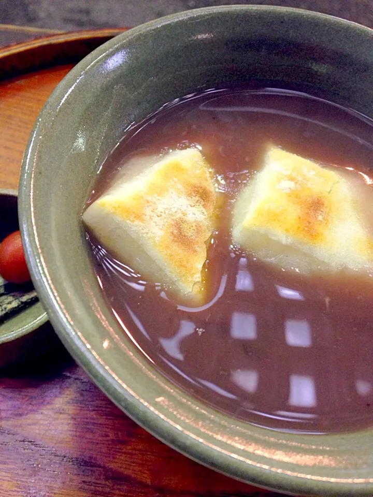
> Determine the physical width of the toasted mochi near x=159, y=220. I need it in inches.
about 1.5 inches
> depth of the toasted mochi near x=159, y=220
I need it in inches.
about 7.7 inches
